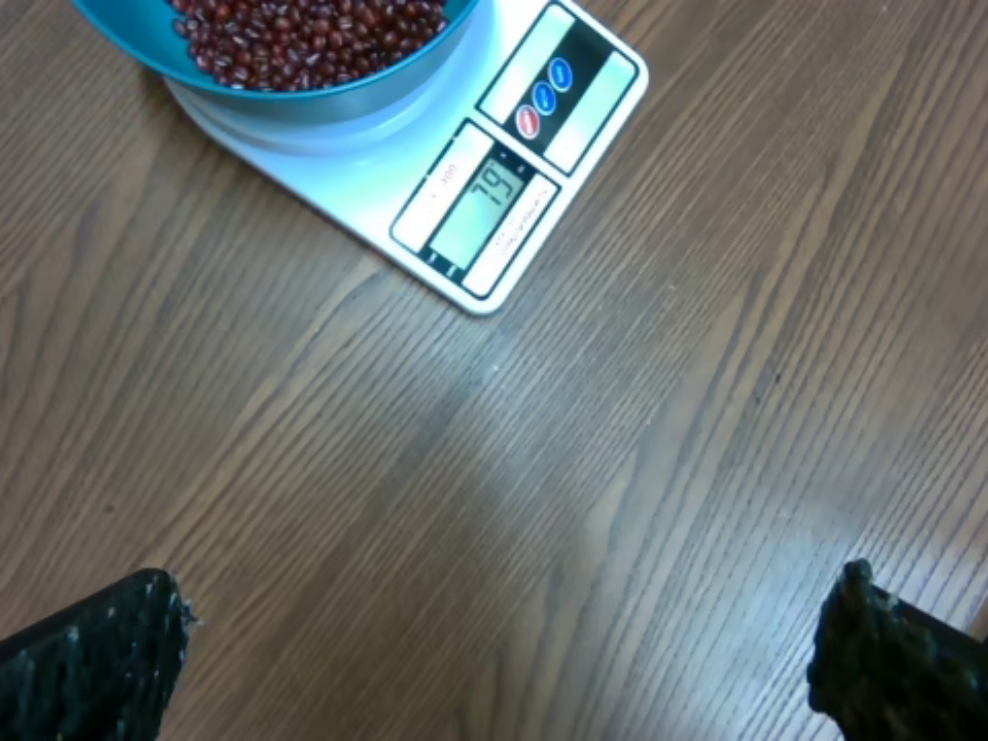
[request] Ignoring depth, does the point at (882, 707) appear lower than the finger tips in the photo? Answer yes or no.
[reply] yes
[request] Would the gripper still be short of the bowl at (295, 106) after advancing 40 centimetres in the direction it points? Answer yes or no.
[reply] no
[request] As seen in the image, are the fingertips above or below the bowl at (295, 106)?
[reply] below
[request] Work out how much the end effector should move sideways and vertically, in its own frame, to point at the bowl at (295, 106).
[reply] 8 centimetres left, 5 centimetres up
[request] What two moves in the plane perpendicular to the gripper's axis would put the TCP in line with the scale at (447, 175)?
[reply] 3 centimetres left, 2 centimetres up
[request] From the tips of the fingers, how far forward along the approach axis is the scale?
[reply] 25 centimetres
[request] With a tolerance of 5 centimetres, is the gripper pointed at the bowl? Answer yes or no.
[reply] no
